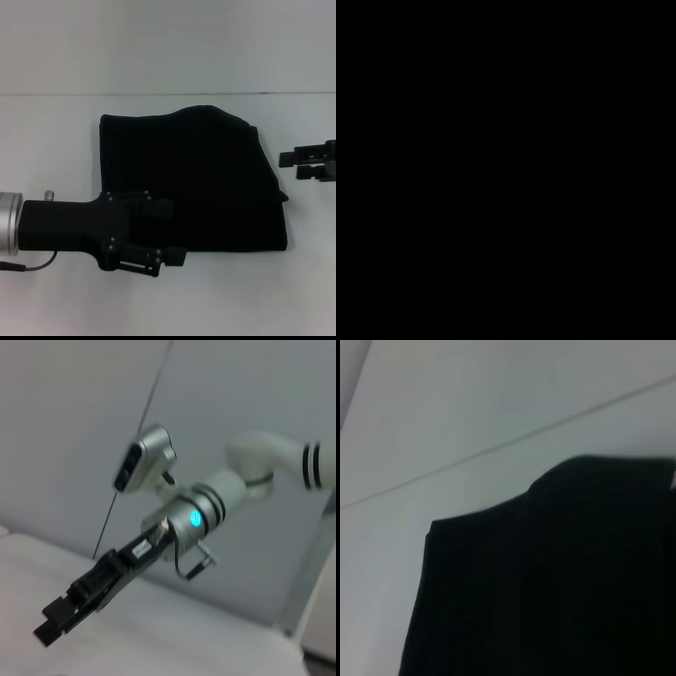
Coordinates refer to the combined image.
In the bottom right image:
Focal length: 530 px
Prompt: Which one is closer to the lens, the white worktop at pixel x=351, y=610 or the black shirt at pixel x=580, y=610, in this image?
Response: black shirt

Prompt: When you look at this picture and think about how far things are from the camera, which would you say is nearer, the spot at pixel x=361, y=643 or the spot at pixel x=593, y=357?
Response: spot at pixel x=593, y=357

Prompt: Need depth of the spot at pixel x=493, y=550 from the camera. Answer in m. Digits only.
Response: 0.417

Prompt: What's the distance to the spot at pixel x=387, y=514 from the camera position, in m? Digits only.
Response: 0.629

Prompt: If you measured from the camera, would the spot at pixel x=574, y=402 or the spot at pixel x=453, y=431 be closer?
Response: spot at pixel x=574, y=402

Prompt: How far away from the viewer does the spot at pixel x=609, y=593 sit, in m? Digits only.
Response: 0.317

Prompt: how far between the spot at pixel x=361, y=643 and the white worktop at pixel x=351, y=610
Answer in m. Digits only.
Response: 0.058

